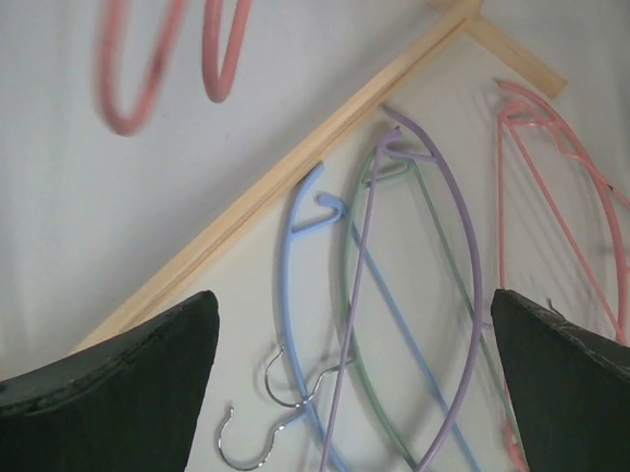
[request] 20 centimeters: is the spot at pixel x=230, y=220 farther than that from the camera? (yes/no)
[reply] yes
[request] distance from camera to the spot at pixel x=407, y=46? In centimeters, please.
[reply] 52.1 centimeters
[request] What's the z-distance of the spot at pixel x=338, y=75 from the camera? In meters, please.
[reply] 0.514 meters
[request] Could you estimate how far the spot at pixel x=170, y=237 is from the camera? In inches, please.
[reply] 18.5 inches
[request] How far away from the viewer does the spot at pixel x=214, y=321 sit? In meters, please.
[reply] 0.148 meters
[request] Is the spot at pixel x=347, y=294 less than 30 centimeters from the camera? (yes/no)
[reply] no
